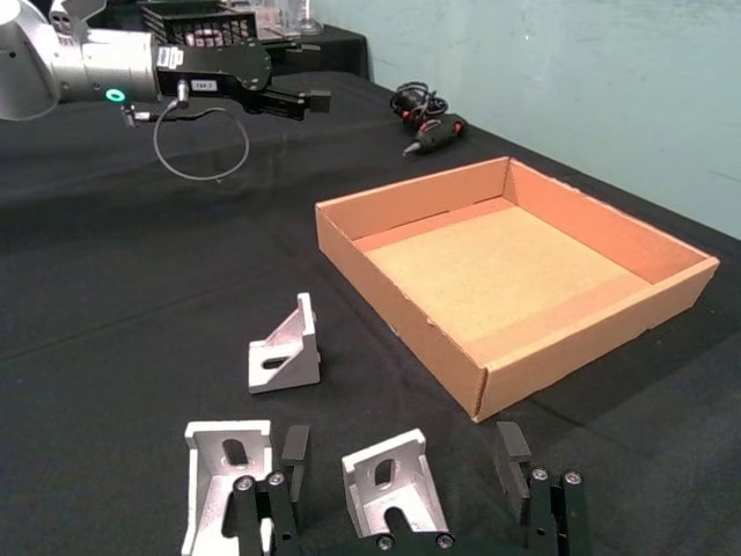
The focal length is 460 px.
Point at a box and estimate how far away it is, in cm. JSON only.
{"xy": [394, 308], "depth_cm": 28.4}
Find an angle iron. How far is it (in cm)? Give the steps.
Position in the image: (393, 490)
Opposite edges: (347, 503), (433, 480)
Size in the image = sqrt((433 - 347)^2 + (503 - 480)^2) = 89 px
True size: about 3.7 cm
Distance = focal length * true size / size in the image = 460 * 3.7 / 89 = 19.1 cm
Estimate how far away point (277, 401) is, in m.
0.253
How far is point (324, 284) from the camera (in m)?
0.339
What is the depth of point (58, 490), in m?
0.211
